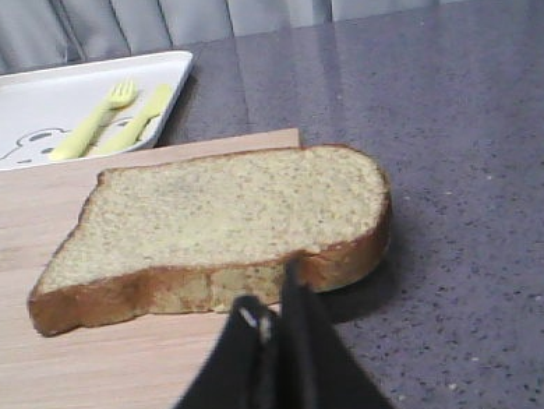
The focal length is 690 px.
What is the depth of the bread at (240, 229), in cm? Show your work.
Real span ≈ 14.0 cm
Opposite edges: (53, 256), (390, 208)
Span in pixels = √((390 - 53)² + (256 - 208)²) = 340 px
Distance from the camera = focal length · real span / span in pixels = 690 · 14.0 / 340 = 28.4 cm
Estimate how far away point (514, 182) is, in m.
0.351
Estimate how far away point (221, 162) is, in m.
0.345
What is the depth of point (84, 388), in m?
0.233
